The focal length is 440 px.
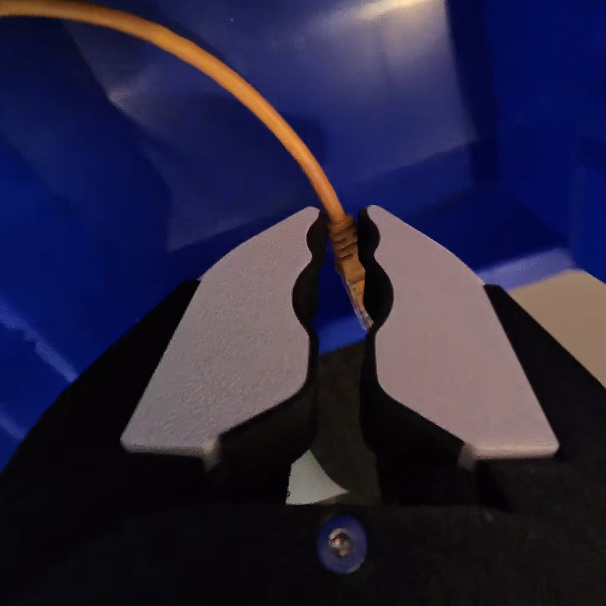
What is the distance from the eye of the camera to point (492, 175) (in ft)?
0.59

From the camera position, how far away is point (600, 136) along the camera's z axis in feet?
0.36

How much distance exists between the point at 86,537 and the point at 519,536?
2.03 inches

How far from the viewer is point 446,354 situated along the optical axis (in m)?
0.08

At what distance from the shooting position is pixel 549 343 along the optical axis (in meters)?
0.08

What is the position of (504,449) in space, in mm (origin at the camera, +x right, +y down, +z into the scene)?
(30, 21, 65)

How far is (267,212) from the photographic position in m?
0.19

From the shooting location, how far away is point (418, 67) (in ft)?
0.49

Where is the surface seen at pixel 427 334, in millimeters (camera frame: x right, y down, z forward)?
(24, 5, 83)

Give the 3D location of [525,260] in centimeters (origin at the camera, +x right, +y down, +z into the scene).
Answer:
(8.5, -1.7, 15.7)

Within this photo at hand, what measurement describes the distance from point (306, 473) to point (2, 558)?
0.28 meters

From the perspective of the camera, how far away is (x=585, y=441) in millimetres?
65

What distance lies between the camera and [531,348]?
7.8cm

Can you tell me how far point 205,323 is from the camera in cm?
8.8
